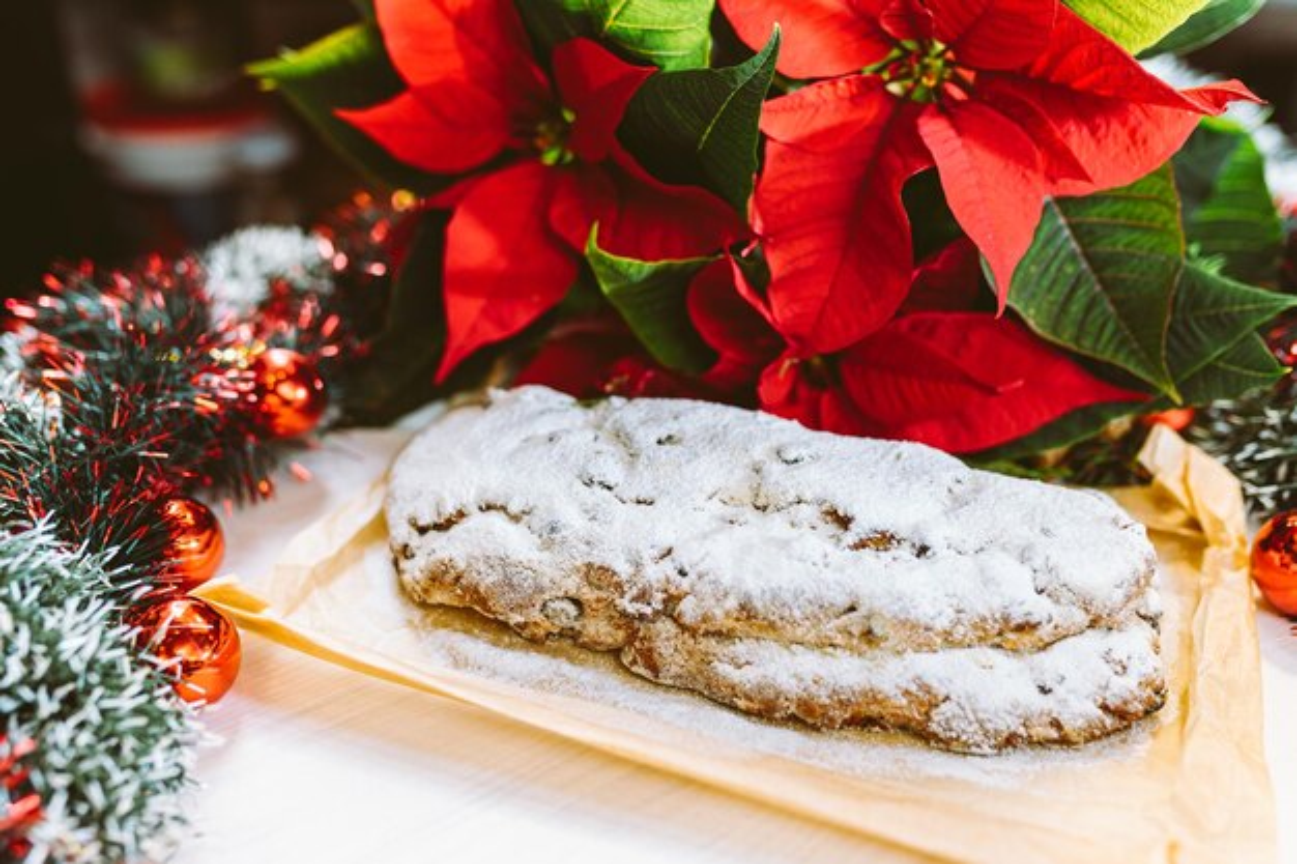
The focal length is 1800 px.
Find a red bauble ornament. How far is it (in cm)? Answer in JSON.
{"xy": [191, 645], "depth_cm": 55.6}
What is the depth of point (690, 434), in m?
0.606
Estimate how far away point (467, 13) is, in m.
0.636
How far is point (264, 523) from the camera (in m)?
0.670
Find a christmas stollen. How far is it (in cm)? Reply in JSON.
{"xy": [784, 568], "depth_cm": 55.2}
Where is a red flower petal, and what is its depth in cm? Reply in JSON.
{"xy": [966, 382], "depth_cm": 62.1}
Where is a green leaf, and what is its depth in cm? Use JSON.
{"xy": [1107, 276], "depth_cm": 62.9}
